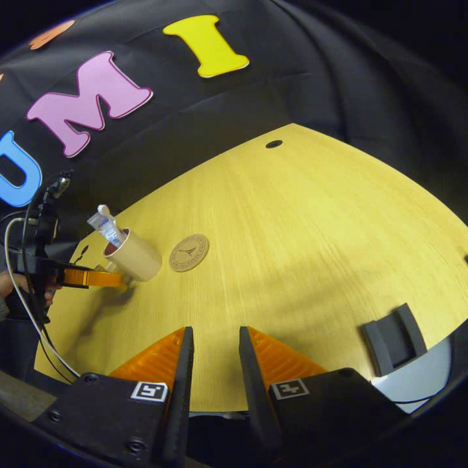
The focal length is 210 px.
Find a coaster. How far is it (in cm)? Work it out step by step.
Pixel: (188, 254)
Opposite edges: (170, 267), (207, 238)
Apparent span = sqrt((207 - 170)^2 + (267 - 238)^2) = 47 px
Real span ≈ 9.4 cm
Depth = focal length * real span / apparent span = 210 * 9.4 / 47 = 42.0 cm
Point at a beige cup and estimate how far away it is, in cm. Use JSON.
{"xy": [136, 257], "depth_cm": 38.0}
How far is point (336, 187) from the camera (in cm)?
30.0
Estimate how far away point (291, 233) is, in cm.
29.6
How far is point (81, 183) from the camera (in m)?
0.675
